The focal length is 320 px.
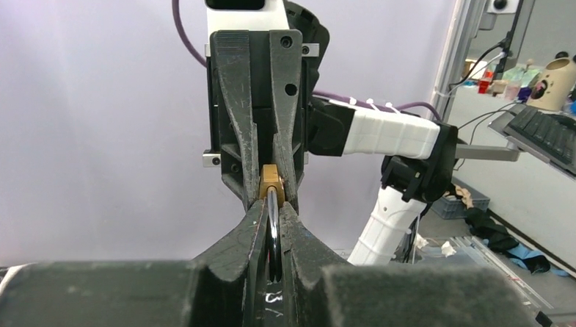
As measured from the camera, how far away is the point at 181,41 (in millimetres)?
618

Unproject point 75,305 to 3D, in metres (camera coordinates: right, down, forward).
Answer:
(-0.021, 0.014, 0.030)

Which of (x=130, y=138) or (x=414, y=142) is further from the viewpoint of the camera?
(x=130, y=138)

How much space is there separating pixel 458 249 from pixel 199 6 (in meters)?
0.93

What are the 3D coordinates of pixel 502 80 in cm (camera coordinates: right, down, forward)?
(183.0, -70.4, 275.1)

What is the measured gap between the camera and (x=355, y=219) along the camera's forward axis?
860 millimetres

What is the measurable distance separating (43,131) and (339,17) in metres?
0.66

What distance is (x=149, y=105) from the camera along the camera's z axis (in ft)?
2.14

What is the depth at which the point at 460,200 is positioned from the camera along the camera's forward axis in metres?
2.57

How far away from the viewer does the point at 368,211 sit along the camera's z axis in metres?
0.86

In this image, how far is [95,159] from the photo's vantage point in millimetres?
676

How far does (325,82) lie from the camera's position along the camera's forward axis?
0.71 metres

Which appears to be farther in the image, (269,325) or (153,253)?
(153,253)

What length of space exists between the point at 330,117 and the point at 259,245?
0.842ft

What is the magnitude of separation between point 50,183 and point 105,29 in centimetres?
36.3

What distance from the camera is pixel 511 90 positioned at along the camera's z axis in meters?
2.67

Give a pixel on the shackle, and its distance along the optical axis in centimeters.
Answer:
(273,241), 11.2 centimeters

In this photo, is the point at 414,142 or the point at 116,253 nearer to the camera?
the point at 414,142
